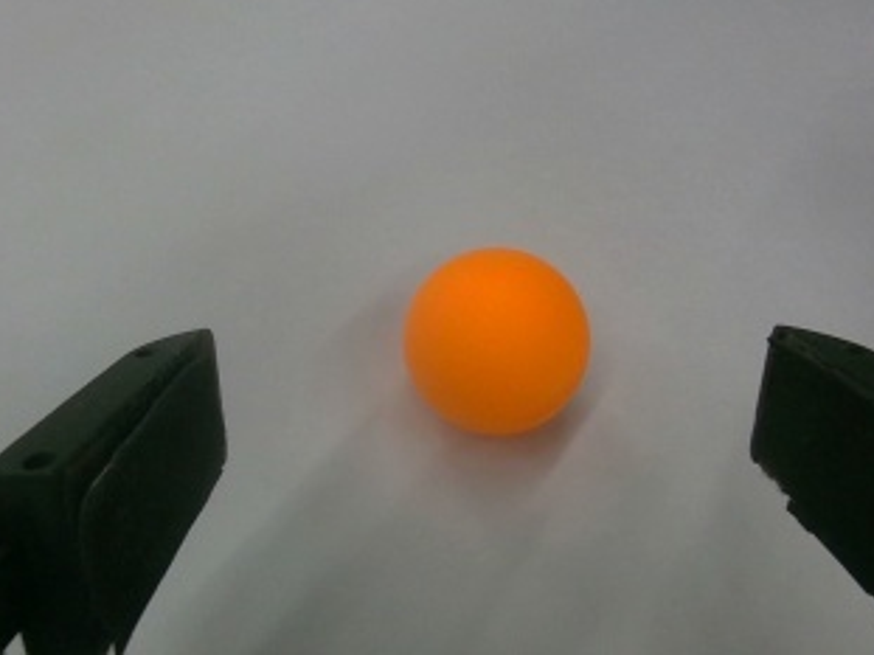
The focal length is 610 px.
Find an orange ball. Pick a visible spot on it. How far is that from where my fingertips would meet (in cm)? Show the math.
Where the fingertips would meet: pixel (479, 358), depth ≈ 11.4 cm
Orange ball: pixel (496, 344), depth ≈ 11.8 cm
Ahead = object depth - fingertip depth = 11.8 - 11.4 = 0.4 cm
Right of the fingertips ≈ 0.4 cm
Down from the fingertips ≈ -0.2 cm
Distance = sqrt(ahead^2 + right^2 + down^2) = sqrt(0.4^2 + 0.4^2 + (-0.2)^2) = 0.6 cm
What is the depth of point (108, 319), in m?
0.151
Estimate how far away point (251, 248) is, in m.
0.169
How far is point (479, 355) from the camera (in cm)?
11.8
